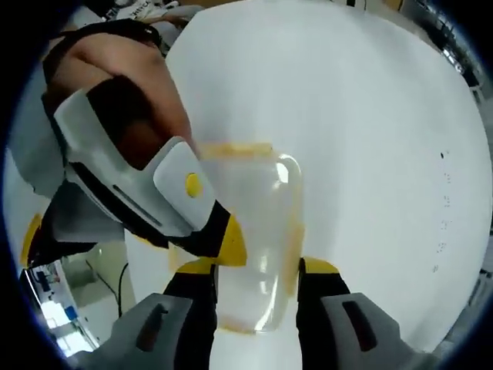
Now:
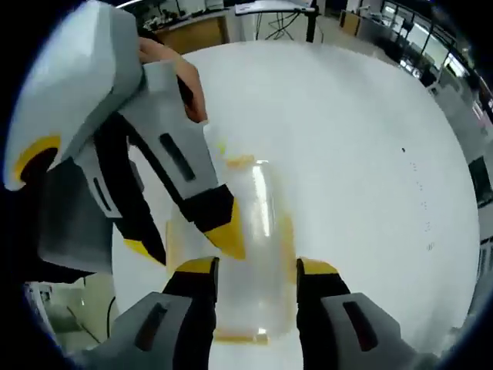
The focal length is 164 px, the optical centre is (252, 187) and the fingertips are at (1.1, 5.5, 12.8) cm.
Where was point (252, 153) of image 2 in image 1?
[269, 141]
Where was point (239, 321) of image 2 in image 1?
[242, 312]
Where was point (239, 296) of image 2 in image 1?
[243, 288]
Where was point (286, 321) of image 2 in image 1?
[288, 313]
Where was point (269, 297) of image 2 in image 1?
[273, 291]
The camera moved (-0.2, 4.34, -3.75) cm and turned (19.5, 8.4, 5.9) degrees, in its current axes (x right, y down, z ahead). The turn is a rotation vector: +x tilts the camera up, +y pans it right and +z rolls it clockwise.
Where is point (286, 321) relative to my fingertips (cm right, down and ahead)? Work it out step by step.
Same point in image 1: (288, 313)
Lens distortion: large, but it has little effect on this depth
Without the rotation = (288, 313) rotated by (-19.5, -8.4, -5.9) degrees = (295, 425)
Parallax in y = 425 − 321 = 104 px
Pixels from centre = 425 − 187 = 238 px
Depth = (focal length × move down − pixels from centre × move ahead) / parallax = (164 × 4.34 − 238 × (-3.75)) / 104 = (711.76 − (-892.5)) / 104 = 1604.26 / 104 = 15.4 cm
Right of the camera ≈ 4.3 cm
Down from the camera ≈ 17.0 cm
From the fingertips = (right, down, depth) − fingertips = (4.3, 17.0, 15.4) − (1.1, 5.5, 12.8) = (3.2, 11.5, 2.6) cm
If I closed now, would that point be between the fingertips? no
